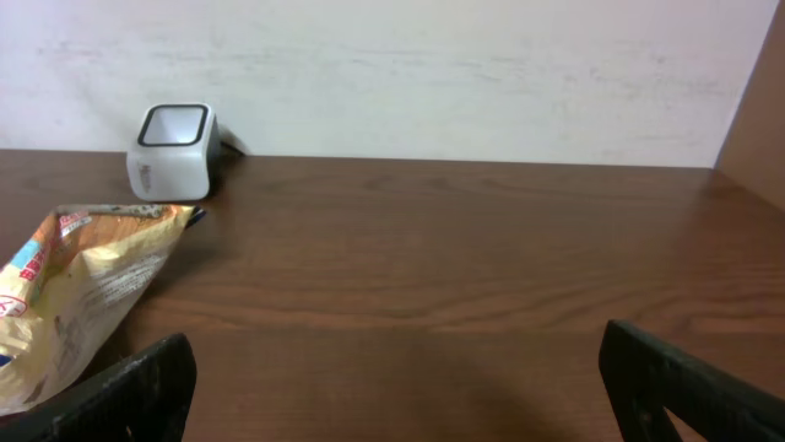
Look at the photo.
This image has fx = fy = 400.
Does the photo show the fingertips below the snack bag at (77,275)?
Yes
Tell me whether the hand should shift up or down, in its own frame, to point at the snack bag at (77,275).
Down
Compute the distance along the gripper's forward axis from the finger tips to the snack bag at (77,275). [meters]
~0.152 meters
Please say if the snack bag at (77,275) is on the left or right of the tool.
Left
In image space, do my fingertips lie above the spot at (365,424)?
Yes
